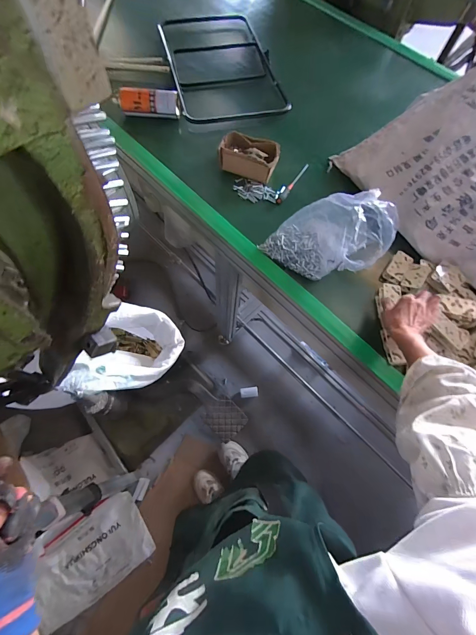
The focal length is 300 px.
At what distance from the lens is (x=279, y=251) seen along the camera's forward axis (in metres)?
0.704

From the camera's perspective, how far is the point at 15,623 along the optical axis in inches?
10.86

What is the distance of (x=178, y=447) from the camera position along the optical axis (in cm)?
130.0

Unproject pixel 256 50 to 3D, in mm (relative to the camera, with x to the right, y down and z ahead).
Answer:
(63, -933, 1041)

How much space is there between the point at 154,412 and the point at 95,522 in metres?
0.489

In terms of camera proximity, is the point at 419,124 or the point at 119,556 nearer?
the point at 419,124

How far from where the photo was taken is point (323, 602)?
0.649ft

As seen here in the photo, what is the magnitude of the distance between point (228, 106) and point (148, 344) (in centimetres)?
78.7

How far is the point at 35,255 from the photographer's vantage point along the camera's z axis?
0.196 metres

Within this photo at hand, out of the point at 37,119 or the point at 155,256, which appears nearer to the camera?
the point at 37,119

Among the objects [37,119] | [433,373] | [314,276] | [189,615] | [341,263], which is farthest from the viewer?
[314,276]

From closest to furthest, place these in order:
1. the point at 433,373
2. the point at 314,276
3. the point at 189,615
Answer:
the point at 189,615, the point at 433,373, the point at 314,276

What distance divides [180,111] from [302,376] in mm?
1133

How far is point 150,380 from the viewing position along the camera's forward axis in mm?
512

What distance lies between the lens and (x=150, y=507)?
120.9 centimetres

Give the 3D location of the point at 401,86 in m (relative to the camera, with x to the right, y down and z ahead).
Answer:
(0.708, -1.000, 1.289)

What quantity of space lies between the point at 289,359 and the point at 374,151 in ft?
2.956

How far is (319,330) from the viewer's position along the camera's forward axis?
0.704 m

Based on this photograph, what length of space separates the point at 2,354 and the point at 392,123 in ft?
3.292

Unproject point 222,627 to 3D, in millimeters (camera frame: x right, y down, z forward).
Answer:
(-11, 227, 218)

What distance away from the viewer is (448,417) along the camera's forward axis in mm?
323

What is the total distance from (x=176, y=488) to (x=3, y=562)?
3.563ft

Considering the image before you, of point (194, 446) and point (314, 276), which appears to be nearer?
point (314, 276)
